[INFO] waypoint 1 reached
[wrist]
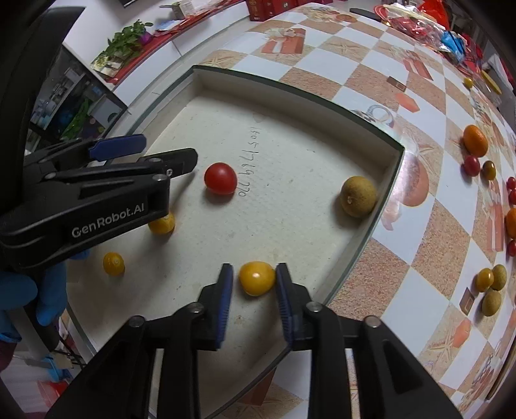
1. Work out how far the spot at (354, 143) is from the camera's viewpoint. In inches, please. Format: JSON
{"answer_in": 5.1}
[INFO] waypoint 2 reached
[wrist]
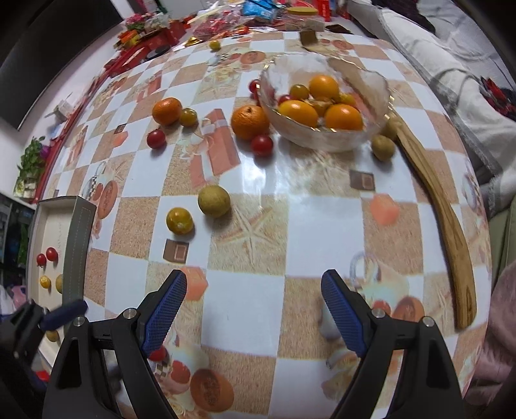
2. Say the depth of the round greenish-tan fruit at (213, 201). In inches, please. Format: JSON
{"answer_in": 5.9}
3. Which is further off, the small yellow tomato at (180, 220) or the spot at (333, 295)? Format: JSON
{"answer": "small yellow tomato at (180, 220)"}
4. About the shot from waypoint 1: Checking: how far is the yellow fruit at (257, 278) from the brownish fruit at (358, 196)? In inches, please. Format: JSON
{"answer_in": 3.1}
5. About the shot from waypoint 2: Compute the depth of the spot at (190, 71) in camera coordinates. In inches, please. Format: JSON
{"answer_in": 10.2}
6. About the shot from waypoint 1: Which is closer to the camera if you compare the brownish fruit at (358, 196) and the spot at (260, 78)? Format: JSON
{"answer": "brownish fruit at (358, 196)"}
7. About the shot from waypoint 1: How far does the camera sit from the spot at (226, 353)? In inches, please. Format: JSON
{"answer_in": 4.9}
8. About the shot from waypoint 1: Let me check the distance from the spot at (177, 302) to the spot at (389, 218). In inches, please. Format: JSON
{"answer_in": 6.9}
